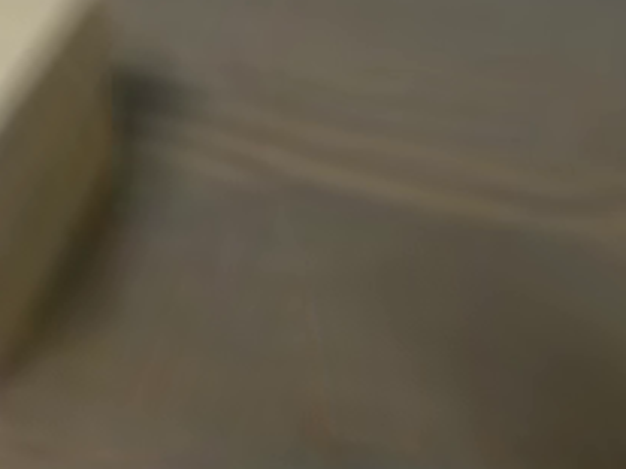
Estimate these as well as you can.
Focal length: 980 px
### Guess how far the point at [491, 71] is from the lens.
0.51 m.

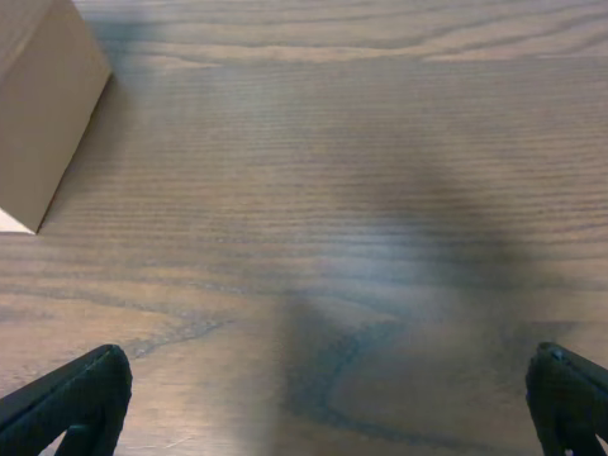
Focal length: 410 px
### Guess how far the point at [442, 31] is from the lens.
0.29 m.

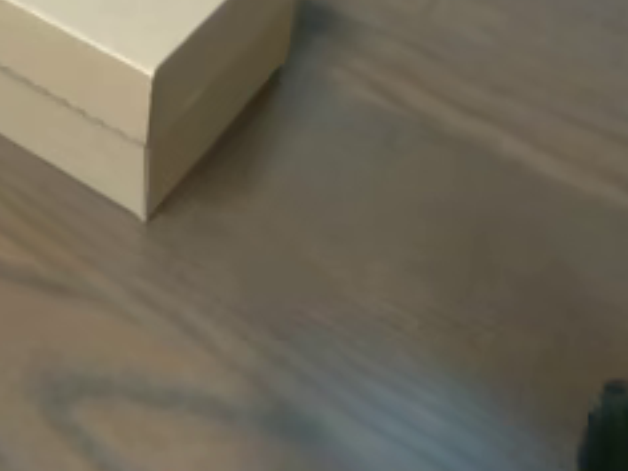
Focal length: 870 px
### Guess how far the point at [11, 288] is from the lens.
0.37 m.

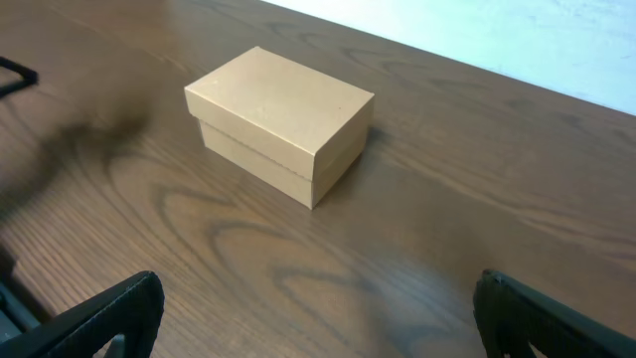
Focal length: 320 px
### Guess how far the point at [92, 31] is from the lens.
0.70 m.

